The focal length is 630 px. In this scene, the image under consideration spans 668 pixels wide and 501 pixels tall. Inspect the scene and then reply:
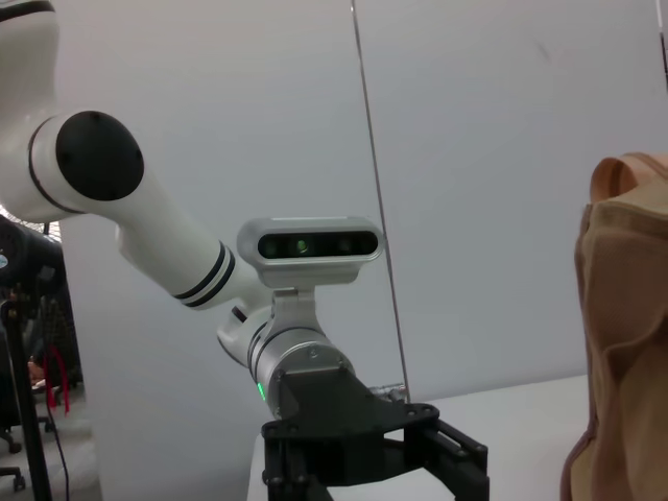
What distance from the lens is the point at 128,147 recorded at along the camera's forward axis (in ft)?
1.359

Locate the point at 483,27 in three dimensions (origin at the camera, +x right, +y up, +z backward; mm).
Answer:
(179, 282, -799)

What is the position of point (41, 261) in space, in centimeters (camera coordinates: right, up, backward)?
(-68.7, -2.2, -146.2)

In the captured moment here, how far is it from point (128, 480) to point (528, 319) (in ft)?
1.778

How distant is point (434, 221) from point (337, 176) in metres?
0.137

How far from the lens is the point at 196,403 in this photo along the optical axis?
0.791 metres

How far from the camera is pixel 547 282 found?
2.690 ft

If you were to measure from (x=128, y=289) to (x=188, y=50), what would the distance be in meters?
0.300

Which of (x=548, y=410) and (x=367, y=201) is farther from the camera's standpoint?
(x=367, y=201)

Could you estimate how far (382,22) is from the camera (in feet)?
2.590

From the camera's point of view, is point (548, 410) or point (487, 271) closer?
point (548, 410)

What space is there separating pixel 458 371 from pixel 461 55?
401 mm

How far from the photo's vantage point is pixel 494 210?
0.811 metres

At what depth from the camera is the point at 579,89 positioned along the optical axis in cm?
81.1

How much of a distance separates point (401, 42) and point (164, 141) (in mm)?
318

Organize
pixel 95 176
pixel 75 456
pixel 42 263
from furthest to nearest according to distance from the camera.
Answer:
pixel 75 456, pixel 42 263, pixel 95 176

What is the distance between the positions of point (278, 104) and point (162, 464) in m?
0.470

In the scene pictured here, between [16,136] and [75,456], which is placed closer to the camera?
[16,136]

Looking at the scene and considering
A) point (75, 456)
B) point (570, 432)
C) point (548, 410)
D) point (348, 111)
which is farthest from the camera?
point (75, 456)

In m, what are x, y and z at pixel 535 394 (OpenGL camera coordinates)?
(0.236, -0.172, -0.771)

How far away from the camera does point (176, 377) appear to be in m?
0.788

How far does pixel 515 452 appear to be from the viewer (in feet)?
1.949

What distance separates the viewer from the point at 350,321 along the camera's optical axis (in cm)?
80.6
